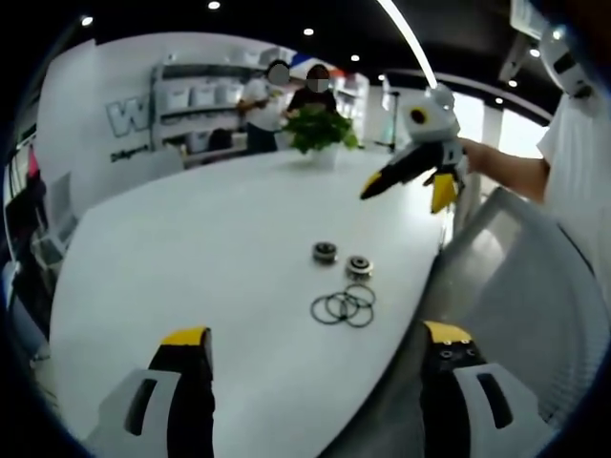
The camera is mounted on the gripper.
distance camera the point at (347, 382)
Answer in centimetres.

15.9 centimetres

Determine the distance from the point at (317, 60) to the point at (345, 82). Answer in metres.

0.789 metres

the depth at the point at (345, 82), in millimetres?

3384 millimetres

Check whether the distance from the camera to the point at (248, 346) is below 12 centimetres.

no

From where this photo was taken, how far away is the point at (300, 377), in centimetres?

16.3 centimetres

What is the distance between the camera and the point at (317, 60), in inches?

114.4 inches

